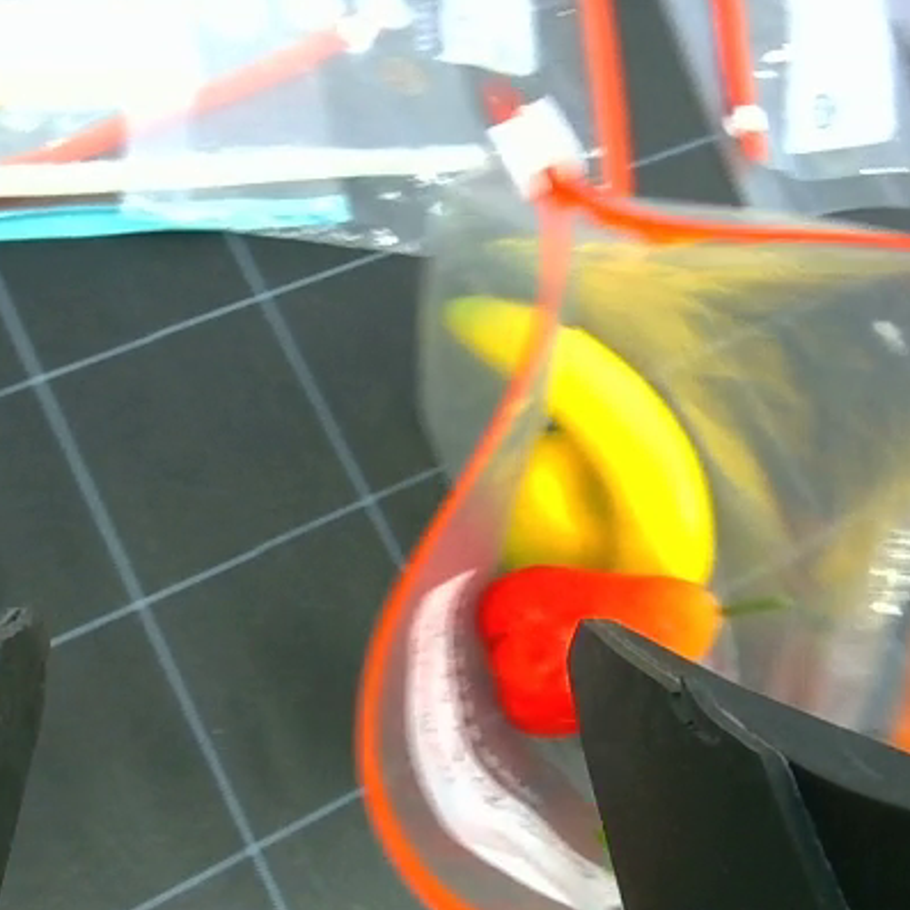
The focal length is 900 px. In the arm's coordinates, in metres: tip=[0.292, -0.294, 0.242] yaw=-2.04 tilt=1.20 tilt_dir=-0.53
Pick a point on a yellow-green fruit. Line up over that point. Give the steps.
Yellow-green fruit: pixel (560, 526)
Spot straight below the gripper: (217, 750)
Gap right in the image ≈ 0.125 m
Gap up in the image ≈ 0.081 m
Image right, in the arm's axes = (cos(yaw), sin(yaw)) = (cos(-2.04), sin(-2.04)) = (-0.452, -0.892)
Image up, in the arm's axes = (-sin(yaw), cos(yaw)) = (0.892, -0.452)
Move = gap right × image right + gap up × image up = 0.125 × (-0.452, -0.892) + 0.081 × (0.892, -0.452) = (0.016, -0.148) m
Goal = tip + move = (0.292, -0.294) + (0.016, -0.148) = (0.308, -0.442) m
Distance to move = √(0.016² + (-0.148)²) = 0.149 m
Lined up before the move (within 0.02 m)? 0.149 ≥ 0.02, so no
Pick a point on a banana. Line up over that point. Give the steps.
Banana: pixel (640, 452)
Spot straight below the gripper: (217, 750)
Gap right in the image ≈ 0.142 m
Gap up in the image ≈ 0.099 m
Image right, in the arm's axes = (cos(yaw), sin(yaw)) = (cos(-2.04), sin(-2.04)) = (-0.452, -0.892)
Image up, in the arm's axes = (-sin(yaw), cos(yaw)) = (0.892, -0.452)
Move = gap right × image right + gap up × image up = 0.142 × (-0.452, -0.892) + 0.099 × (0.892, -0.452) = (0.024, -0.171) m
Goal = tip + move = (0.292, -0.294) + (0.024, -0.171) = (0.316, -0.465) m
Distance to move = √(0.024² + (-0.171)²) = 0.173 m
Lined up before the move (within 0.02 m)? 0.173 ≥ 0.02, so no
